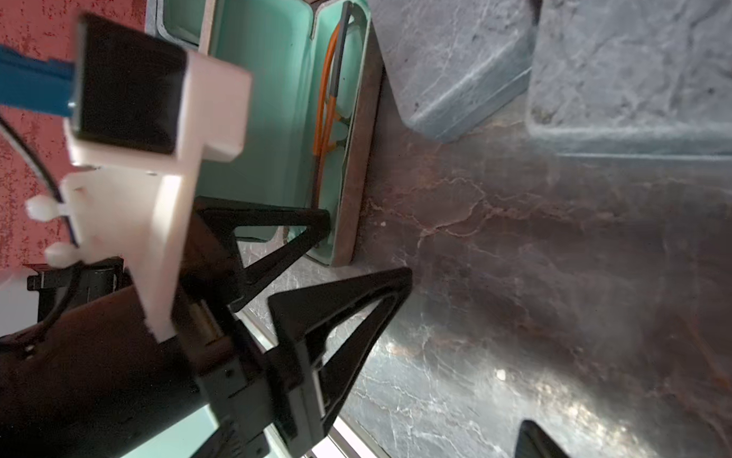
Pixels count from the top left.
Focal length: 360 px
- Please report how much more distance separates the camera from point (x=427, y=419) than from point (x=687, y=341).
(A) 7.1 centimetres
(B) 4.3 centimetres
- A
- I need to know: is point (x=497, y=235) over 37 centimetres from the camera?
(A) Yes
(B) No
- B
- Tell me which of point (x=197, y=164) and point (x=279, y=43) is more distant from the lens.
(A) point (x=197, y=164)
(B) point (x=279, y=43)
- B
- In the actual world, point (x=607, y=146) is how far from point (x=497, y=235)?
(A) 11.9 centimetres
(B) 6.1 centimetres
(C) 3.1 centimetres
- B
